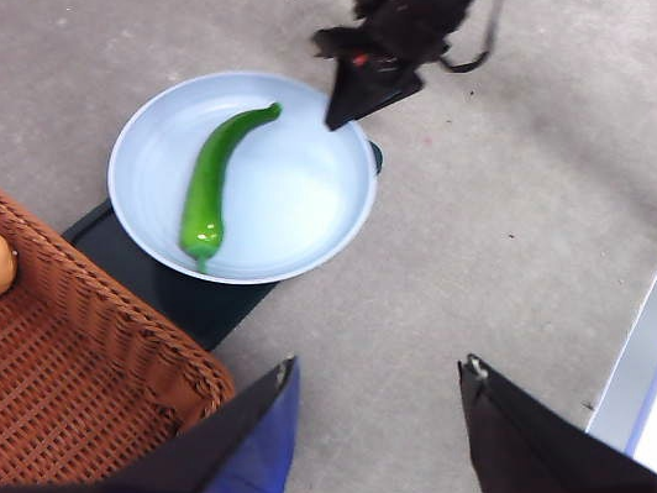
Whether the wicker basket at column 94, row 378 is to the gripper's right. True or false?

false

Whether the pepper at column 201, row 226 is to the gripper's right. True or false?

false

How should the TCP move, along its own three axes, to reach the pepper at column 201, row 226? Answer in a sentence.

In the end effector's own frame, reaching the pepper at column 201, row 226 takes a move of 14.2 centimeters left, 5.7 centimeters down and 30.9 centimeters forward.

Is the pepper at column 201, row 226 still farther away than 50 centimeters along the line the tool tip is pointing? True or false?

false

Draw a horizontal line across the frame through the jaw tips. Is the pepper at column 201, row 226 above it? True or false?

True.

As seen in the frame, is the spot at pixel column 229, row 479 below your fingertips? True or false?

True.

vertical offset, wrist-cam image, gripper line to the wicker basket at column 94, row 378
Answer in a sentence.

Measured in the wrist cam image, the wicker basket at column 94, row 378's vertical distance from the end effector's aim line is 14.6 centimeters down.

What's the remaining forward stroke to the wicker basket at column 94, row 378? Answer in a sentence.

The approach-axis offset between the TCP and the wicker basket at column 94, row 378 is 23.0 centimeters.

